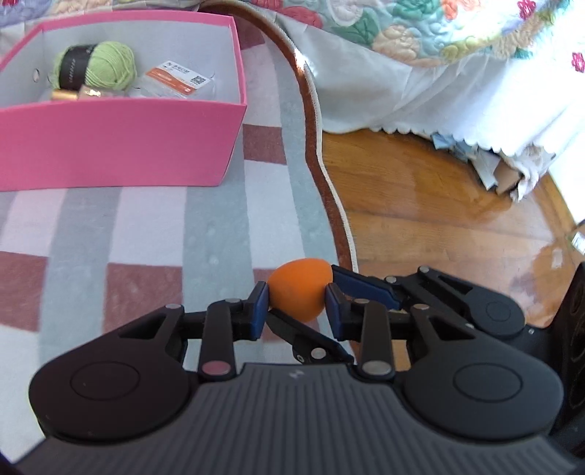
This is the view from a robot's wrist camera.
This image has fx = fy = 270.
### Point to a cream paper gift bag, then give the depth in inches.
The camera can't see the cream paper gift bag from here.

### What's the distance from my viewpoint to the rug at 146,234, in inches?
8.7 inches

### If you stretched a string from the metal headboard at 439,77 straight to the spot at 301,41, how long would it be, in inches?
The camera can't see the metal headboard from here.

